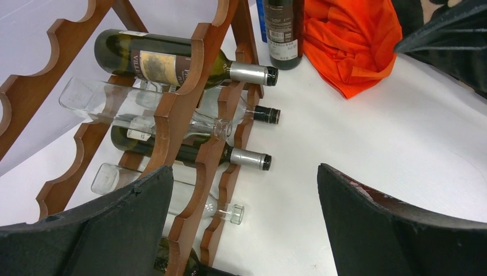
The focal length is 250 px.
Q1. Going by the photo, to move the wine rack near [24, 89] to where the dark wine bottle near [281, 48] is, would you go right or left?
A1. right

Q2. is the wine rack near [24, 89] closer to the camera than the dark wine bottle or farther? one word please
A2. closer

